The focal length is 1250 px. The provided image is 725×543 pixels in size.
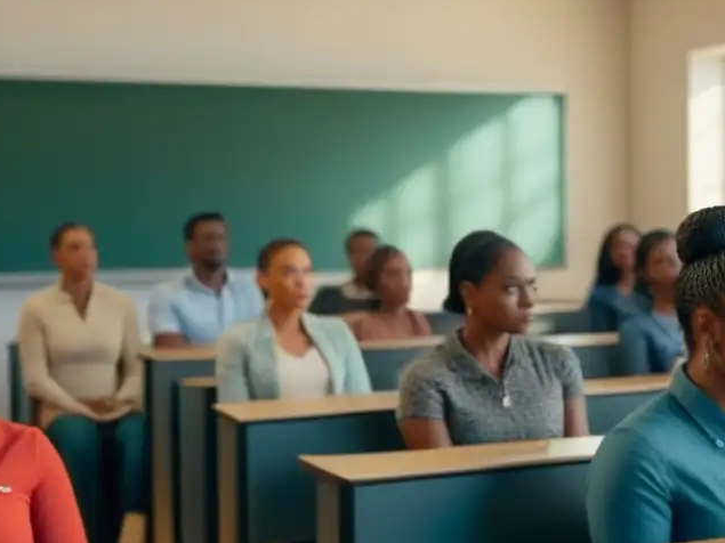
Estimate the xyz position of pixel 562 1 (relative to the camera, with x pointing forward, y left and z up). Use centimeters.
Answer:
(772, -124, 168)

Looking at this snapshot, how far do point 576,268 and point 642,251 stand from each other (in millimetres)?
3146

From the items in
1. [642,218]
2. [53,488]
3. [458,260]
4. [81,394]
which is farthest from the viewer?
[642,218]

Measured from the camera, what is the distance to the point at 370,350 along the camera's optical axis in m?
4.51

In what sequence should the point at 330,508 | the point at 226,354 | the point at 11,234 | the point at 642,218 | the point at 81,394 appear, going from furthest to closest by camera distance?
the point at 642,218 > the point at 11,234 > the point at 81,394 > the point at 226,354 > the point at 330,508

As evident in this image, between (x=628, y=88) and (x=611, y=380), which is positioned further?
(x=628, y=88)

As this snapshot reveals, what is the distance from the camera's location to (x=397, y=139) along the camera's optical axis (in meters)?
7.24

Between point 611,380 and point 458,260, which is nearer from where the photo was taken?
point 458,260

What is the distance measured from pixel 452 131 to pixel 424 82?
13.1 inches

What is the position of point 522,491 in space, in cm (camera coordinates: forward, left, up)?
(246, -32, -44)

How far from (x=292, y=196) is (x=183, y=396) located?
293cm

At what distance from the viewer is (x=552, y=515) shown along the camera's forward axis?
8.16ft

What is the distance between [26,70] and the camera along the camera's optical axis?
21.4 feet

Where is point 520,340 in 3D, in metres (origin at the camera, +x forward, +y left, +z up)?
(3.07, -0.39, -0.17)

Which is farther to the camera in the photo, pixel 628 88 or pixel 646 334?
pixel 628 88

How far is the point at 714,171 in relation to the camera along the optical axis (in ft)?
24.8

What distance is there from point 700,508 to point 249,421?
159 centimetres

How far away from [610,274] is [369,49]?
7.11ft

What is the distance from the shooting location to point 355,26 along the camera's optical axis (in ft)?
23.5

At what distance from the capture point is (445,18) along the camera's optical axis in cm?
739

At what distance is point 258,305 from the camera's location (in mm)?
5675

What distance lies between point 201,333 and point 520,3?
3.31 metres

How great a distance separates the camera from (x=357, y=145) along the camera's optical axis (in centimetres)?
716
